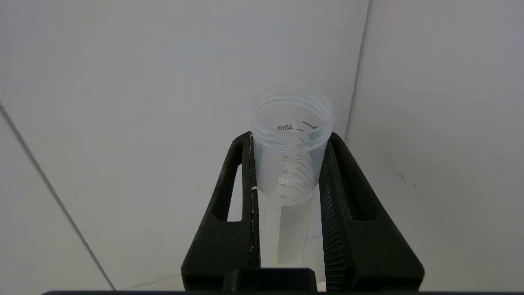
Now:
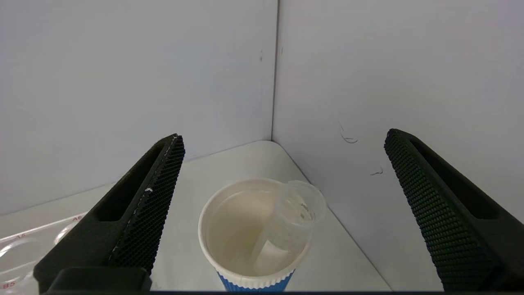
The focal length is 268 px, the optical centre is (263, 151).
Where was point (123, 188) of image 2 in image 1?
on the gripper
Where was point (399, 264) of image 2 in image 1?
out of view
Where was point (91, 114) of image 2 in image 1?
hidden
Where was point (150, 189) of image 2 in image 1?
on the gripper
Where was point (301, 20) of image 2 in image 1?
hidden
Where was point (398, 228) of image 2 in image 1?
out of view
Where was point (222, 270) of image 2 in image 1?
out of view
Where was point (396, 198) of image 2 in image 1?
out of view
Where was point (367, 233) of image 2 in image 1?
out of view
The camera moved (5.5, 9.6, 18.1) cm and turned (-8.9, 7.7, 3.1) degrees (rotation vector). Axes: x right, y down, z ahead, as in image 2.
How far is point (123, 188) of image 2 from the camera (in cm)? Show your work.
Match in image 1: it moves with the camera, so can't triangulate
Depth by eye ≈ 9.0 cm
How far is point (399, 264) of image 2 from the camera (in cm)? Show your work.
Match in image 1: out of view, so can't triangulate
Depth by eye ≈ 21.7 cm
